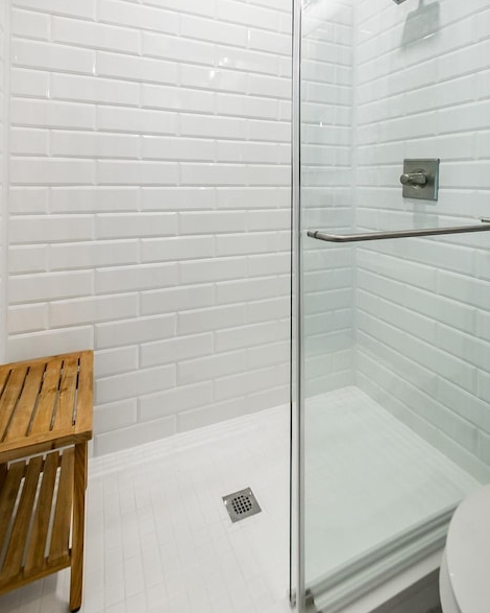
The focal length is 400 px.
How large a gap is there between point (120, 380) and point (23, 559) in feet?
2.24

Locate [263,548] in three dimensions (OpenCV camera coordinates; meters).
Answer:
(0.06, 0.73, 1.32)

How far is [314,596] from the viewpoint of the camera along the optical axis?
41.8 inches

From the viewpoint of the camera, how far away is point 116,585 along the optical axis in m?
1.21

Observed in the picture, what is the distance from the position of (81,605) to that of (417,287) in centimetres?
128

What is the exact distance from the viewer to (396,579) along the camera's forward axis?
1143 millimetres

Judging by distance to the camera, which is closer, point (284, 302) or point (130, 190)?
point (130, 190)

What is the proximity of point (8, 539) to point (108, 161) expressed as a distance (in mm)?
1247

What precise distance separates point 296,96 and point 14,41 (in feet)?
3.70

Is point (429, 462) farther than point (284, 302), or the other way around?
point (284, 302)

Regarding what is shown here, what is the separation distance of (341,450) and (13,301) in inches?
48.5

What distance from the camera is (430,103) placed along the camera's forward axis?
43.2 inches

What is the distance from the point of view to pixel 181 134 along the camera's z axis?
63.1 inches

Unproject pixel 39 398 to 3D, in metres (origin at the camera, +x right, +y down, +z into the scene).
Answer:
(-0.62, 0.27, 1.25)

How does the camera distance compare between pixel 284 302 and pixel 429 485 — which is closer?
pixel 429 485

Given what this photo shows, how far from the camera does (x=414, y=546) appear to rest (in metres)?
1.19

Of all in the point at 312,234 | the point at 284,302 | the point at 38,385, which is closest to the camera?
the point at 312,234

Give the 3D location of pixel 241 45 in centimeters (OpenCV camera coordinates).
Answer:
(-2, -114, 163)

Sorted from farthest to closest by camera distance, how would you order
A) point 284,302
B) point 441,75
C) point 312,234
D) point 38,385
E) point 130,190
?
point 284,302 > point 130,190 > point 38,385 > point 441,75 > point 312,234

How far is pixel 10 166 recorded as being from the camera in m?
1.39

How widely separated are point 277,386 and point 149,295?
78 centimetres

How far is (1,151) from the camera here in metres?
1.33

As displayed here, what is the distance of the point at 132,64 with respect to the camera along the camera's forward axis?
4.86 ft
